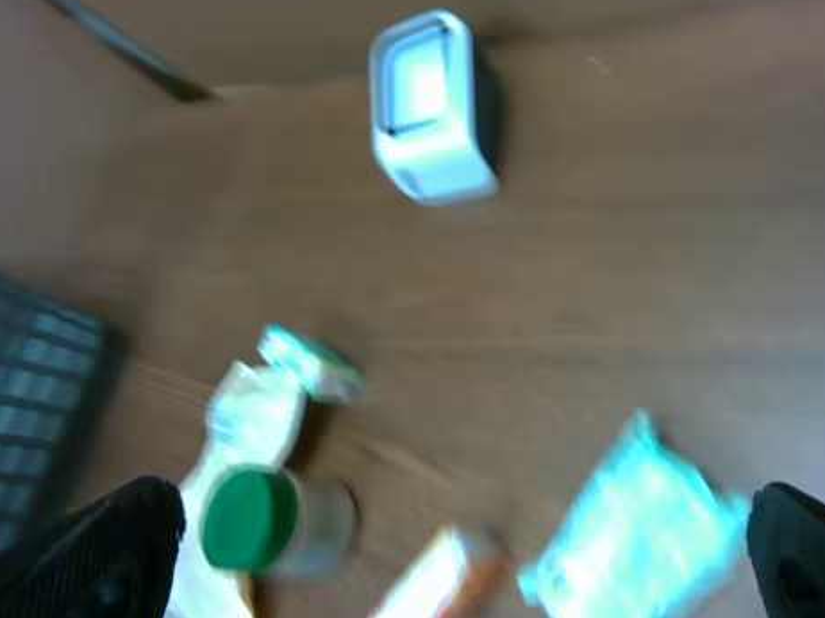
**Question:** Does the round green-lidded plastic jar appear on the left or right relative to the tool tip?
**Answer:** left

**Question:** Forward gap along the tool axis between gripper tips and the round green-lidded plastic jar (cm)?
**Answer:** 19.7 cm

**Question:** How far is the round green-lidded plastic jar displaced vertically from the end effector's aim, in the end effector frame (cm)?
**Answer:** down by 20.5 cm

